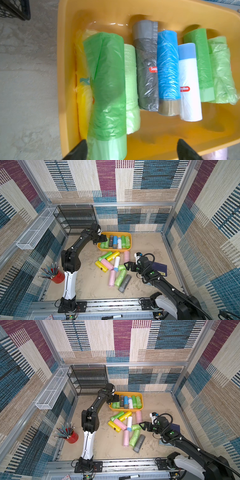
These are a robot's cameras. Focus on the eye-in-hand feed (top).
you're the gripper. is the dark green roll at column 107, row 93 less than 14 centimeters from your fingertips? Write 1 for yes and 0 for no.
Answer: 1
